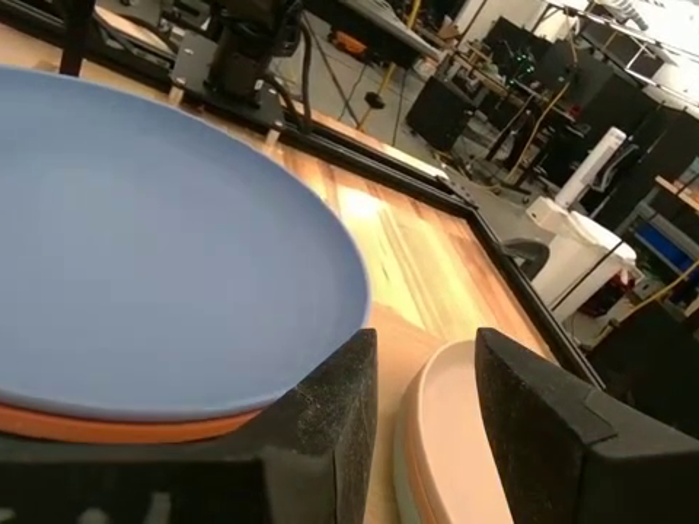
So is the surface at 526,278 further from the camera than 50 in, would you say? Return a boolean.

False

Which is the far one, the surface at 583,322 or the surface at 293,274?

The surface at 583,322.

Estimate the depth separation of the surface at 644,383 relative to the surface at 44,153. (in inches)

68.5 in.

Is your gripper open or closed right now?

Open

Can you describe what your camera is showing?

A blue plate and a pale pinkish dish sit on a wooden table near your black gripper fingers, with a cluttered workspace full of equipment and cables behind.

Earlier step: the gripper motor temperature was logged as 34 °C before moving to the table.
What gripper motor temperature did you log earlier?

34 °C

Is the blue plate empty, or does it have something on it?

It looks empty

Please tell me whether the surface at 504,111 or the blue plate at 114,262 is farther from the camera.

The surface at 504,111.

